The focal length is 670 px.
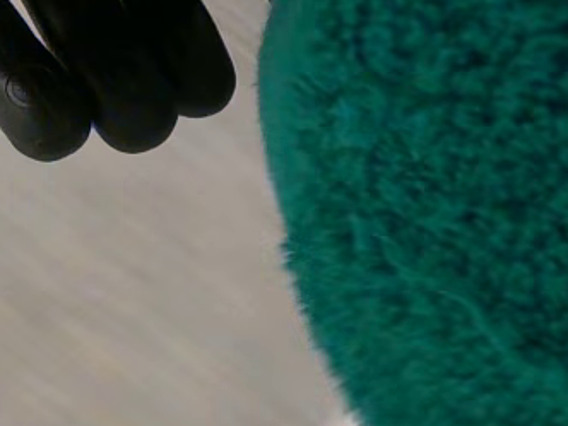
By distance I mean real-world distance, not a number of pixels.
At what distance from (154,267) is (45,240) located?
0.280 feet

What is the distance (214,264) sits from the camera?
0.53 m

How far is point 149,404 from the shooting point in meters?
0.52

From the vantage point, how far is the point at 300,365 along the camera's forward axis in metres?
0.55

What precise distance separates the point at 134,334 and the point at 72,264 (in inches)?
2.81

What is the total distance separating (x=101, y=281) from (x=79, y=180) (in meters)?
0.08

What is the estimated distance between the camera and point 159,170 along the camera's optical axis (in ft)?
1.69

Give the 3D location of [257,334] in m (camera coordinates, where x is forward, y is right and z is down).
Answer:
(0.540, -0.022, 0.095)

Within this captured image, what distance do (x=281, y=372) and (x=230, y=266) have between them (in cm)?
9.4

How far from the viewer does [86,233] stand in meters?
0.50

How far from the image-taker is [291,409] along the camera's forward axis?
550mm

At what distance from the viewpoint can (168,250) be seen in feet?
1.70

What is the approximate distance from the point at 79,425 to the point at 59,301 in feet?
0.31

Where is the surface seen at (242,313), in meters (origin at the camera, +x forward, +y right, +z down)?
(0.536, -0.034, 0.079)

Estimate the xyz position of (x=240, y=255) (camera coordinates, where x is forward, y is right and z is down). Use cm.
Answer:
(53.4, -3.5, 3.3)

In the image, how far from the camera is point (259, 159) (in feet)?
1.76

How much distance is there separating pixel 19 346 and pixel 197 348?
0.13 meters

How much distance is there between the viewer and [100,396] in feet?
1.66
